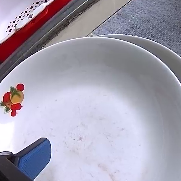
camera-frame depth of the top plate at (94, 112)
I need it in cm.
16.9 cm

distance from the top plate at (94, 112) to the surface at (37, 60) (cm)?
6.5 cm

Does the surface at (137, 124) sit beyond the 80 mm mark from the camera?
yes

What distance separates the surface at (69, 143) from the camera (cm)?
16.7 cm

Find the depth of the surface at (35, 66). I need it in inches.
7.2 in

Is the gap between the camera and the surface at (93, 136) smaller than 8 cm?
no

